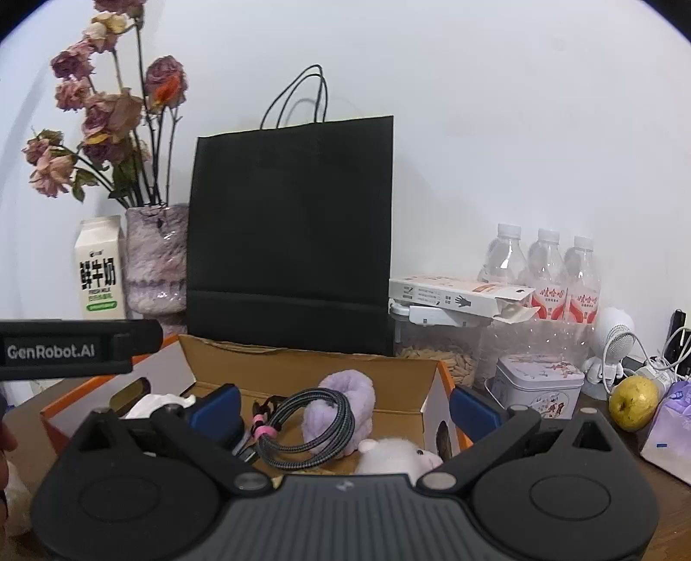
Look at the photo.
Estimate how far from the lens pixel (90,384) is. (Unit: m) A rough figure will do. approximately 0.22 metres
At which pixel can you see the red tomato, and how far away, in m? This image doesn't seem to have a red tomato in it.
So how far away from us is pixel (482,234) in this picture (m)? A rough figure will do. approximately 0.41 metres
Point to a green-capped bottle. I don't see a green-capped bottle.
